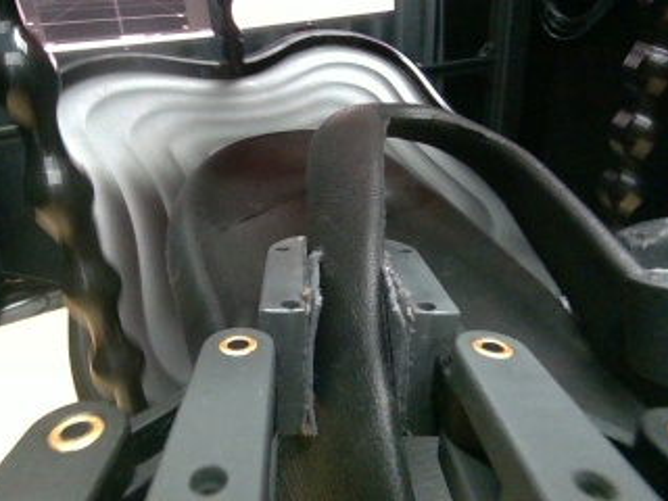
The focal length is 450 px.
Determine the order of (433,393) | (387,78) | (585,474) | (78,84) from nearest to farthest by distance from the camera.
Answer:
1. (585,474)
2. (433,393)
3. (78,84)
4. (387,78)

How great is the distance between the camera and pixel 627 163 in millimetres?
236

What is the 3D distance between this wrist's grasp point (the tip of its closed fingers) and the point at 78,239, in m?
0.07

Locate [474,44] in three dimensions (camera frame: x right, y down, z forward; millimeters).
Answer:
(422, -621, 1405)

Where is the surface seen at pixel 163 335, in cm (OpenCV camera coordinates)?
(-7.5, 3.7, 19.3)

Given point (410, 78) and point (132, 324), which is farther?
point (410, 78)

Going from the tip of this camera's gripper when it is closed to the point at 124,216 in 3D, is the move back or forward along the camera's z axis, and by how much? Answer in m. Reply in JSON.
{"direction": "forward", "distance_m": 0.115}

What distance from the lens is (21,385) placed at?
0.35 meters

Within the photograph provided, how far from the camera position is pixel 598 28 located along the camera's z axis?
1.27 metres

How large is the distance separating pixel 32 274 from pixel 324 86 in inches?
72.07

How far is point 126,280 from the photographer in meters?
0.21

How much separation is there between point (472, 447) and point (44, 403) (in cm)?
36.8

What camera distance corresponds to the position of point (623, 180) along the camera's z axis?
9.40 inches

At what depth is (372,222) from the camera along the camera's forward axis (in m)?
0.10

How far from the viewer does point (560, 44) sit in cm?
134.6

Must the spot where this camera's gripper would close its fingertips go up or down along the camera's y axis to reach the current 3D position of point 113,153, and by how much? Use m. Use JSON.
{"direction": "up", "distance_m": 0.064}

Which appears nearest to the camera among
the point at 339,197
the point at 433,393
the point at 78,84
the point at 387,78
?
the point at 433,393

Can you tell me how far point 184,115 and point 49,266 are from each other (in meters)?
1.72

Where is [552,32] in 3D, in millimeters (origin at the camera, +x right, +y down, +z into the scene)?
(619, -623, 1345)

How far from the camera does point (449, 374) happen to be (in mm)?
73

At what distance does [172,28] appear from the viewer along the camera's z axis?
139.9cm

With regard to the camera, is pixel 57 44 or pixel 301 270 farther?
pixel 57 44

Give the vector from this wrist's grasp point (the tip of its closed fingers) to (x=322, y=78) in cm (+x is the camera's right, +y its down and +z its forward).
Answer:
(-0.9, -13.9, 23.2)

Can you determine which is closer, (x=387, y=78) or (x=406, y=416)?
(x=406, y=416)

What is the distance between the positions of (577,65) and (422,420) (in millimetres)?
1521

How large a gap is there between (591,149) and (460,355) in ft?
4.98

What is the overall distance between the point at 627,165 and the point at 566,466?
0.759 feet
